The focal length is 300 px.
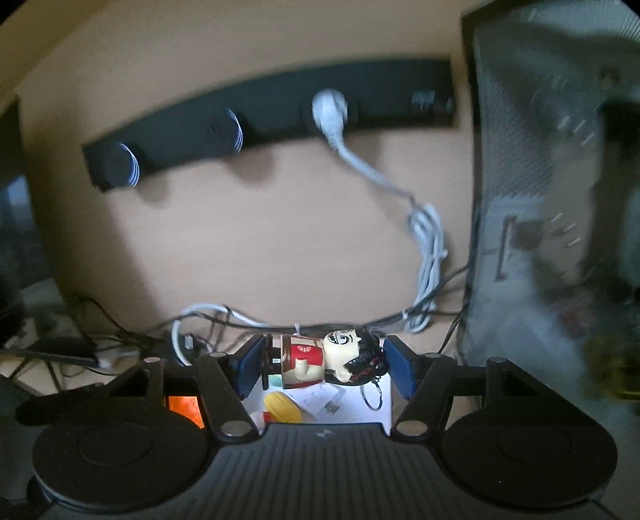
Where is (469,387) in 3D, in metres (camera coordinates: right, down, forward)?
(0.045, 0.036, 0.080)

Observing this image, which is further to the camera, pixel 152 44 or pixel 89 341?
pixel 89 341

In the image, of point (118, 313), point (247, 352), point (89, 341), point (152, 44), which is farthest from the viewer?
point (118, 313)

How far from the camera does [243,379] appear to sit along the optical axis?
10.1cm

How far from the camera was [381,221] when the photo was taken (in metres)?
0.361

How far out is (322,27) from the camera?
0.794ft

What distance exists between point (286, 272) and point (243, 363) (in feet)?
0.987

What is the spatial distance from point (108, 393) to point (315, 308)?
371mm

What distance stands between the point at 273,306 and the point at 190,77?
1.090ft

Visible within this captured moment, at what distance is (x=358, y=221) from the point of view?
0.362 meters

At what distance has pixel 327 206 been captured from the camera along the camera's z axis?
0.354 metres

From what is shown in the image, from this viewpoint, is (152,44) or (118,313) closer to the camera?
(152,44)

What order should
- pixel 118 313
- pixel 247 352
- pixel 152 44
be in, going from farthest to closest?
1. pixel 118 313
2. pixel 152 44
3. pixel 247 352

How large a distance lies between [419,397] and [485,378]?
0.086 feet

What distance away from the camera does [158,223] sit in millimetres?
372

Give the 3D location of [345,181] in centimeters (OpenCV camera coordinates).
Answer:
(2.3, -10.6, 33.8)

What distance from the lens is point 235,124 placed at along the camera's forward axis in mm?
280

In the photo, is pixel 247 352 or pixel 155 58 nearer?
pixel 247 352

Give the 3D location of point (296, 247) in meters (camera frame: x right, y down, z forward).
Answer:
(-0.038, -0.032, 0.383)

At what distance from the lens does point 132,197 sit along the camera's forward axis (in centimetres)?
35.2

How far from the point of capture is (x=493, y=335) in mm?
268

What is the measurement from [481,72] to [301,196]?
0.793 ft

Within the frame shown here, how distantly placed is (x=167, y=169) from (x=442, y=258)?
1.200 ft
